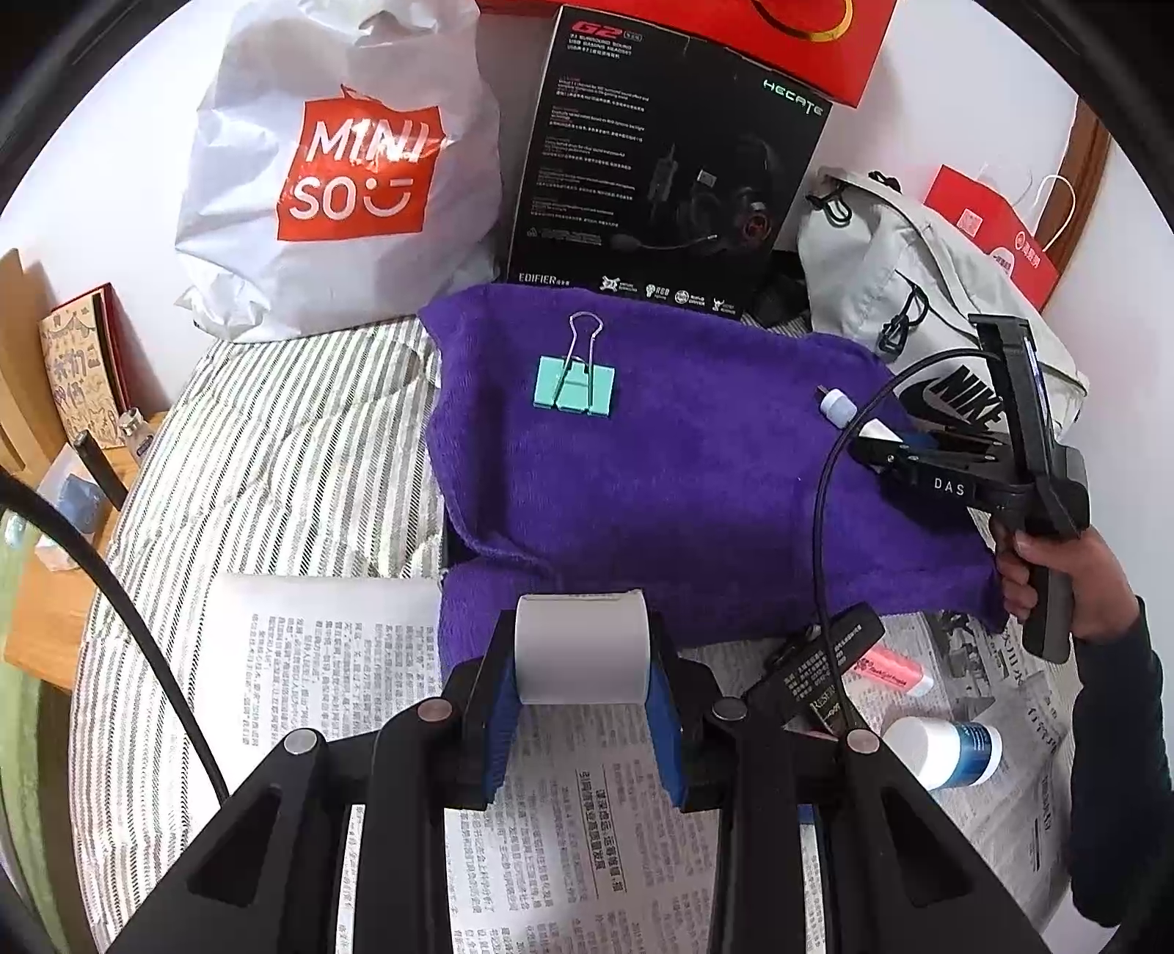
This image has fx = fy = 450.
Query: In standard image coordinates, is the x value of the white Miniso bag at column 344, row 194 less than half the image width?
A. no
B. yes
Result: B.
Query: If this photo were placed immediately to the left of another photo, would the white Miniso bag at column 344, row 194 be closer to the join than to this photo's outer edge?
A. no
B. yes
Result: A.
